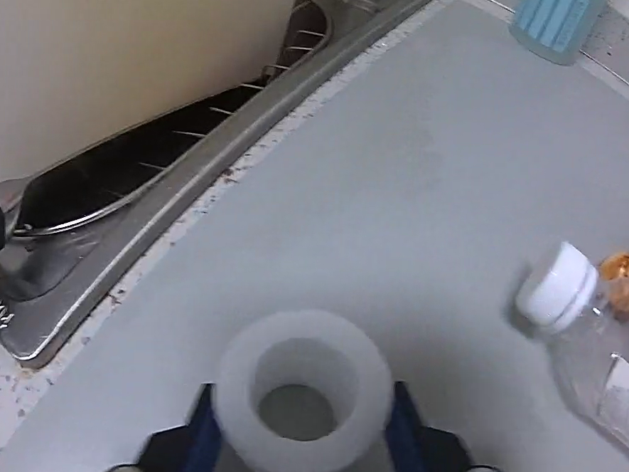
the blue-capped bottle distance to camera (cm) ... 25.4
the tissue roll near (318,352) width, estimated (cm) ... 4.4
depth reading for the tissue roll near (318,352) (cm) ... 11.6
